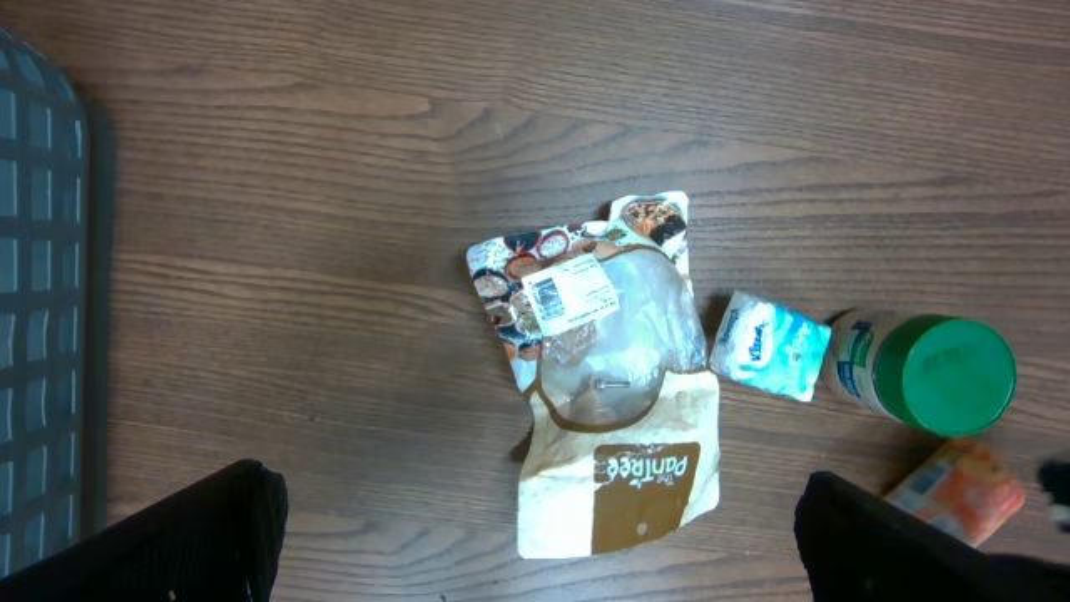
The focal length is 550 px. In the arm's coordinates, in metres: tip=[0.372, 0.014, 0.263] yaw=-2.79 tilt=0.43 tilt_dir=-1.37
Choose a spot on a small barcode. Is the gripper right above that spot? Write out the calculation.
Small barcode: at (552, 310)
Spot straight below the gripper: (510, 344)
Gap right in the image ≈ 0.024 m
Gap up in the image ≈ 0.022 m
Image right, in the arm's axes = (cos(yaw), sin(yaw)) = (cos(-2.79), sin(-2.79)) = (-0.939, -0.344)
Image up, in the arm's axes = (-sin(yaw), cos(yaw)) = (0.344, -0.939)
Move = gap right × image right + gap up × image up = 0.024 × (-0.939, -0.344) + 0.022 × (0.344, -0.939) = (-0.015, -0.029) m
Target = tip + move = (0.372, 0.014) + (-0.015, -0.029) = (0.357, -0.015) m
Length of the move = √((-0.015)² + (-0.029)²) = 0.033 m
Lined up (within 0.02 m)? 0.033 ≥ 0.02, so no
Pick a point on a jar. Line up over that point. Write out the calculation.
Jar: at (923, 367)
Spot straight below the gripper: (510, 344)
Gap right in the image ≈ 0.223 m
Gap up in the image ≈ -0.006 m
Image right, in the arm's axes = (cos(yaw), sin(yaw)) = (cos(-2.79), sin(-2.79)) = (-0.939, -0.344)
Image up, in the arm's axes = (-sin(yaw), cos(yaw)) = (0.344, -0.939)
Move = gap right × image right + gap up × image up = 0.223 × (-0.939, -0.344) + (-0.006) × (0.344, -0.939) = (-0.211, -0.071) m
Target = tip + move = (0.372, 0.014) + (-0.211, -0.071) = (0.161, -0.057) m
Length of the move = √((-0.211)² + (-0.071)²) = 0.223 m
Lined up before the move (within 0.02 m)? 0.223 ≥ 0.02, so no
